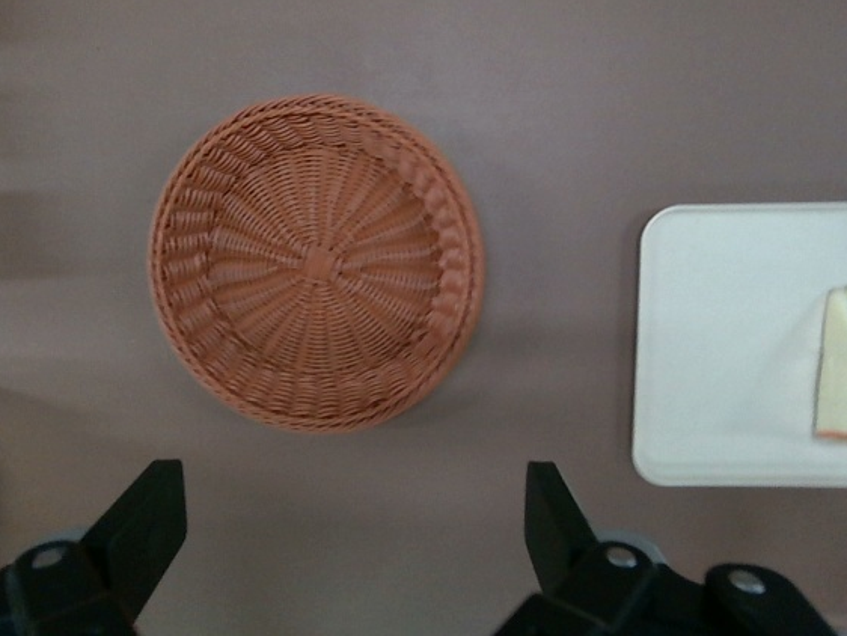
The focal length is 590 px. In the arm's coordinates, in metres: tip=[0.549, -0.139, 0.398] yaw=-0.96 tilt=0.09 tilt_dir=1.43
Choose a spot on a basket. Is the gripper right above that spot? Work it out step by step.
Basket: pixel (317, 258)
Spot straight below the gripper: (415, 295)
Error right in the picture ≈ -0.091 m
Error up in the picture ≈ 0.036 m
Picture right, in the arm's axes = (cos(yaw), sin(yaw)) = (cos(-0.96), sin(-0.96)) = (0.574, -0.819)
Picture up, in the arm's axes = (-sin(yaw), cos(yaw)) = (0.819, 0.574)
Move = error right · picture right + error up · picture up = -0.091 · (0.574, -0.819) + 0.036 · (0.819, 0.574) = (-0.023, 0.095) m
Target = tip + move = (0.549, -0.139) + (-0.023, 0.095) = (0.526, -0.044) m
Distance to move = √((-0.023)² + 0.095²) = 0.098 m
Lined up (within 0.02 m)? 0.098 ≥ 0.02, so no
